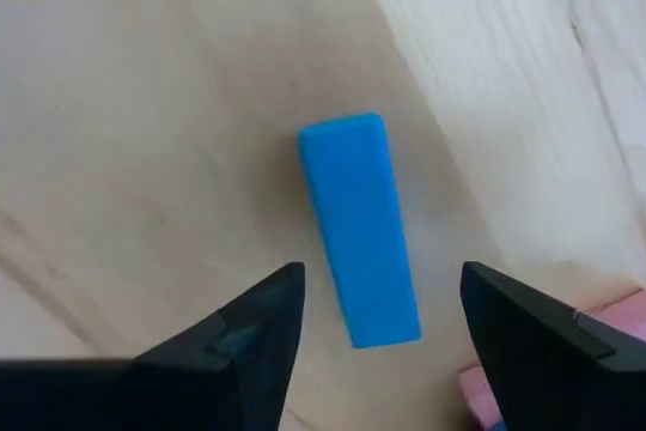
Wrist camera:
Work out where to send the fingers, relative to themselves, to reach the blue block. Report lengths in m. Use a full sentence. The TCP reaches the blue block after a tool-frame translation of 0.007 metres to the left, 0.011 metres up and 0.011 metres forward.
